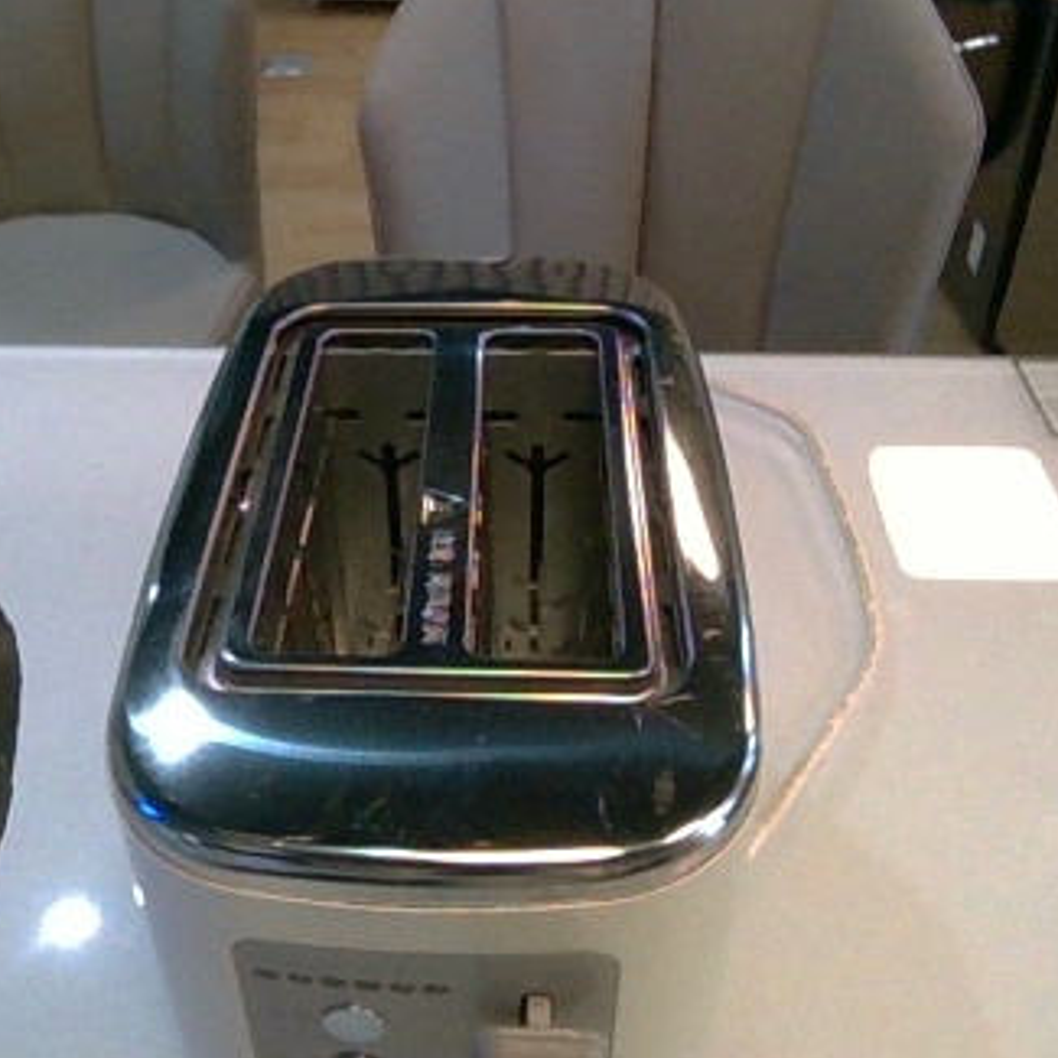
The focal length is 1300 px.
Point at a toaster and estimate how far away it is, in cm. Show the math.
Position in the image: (437, 711)
Endpoints: (115, 698), (756, 698)
Size in the image = 756 − 115 = 641 px
Actual size ≈ 14.8 cm
Depth = focal length × actual size / size in the image = 1300 × 14.8 / 641 = 30.0 cm
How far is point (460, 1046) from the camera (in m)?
0.303
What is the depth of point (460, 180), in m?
1.065
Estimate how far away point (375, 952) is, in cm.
28.3
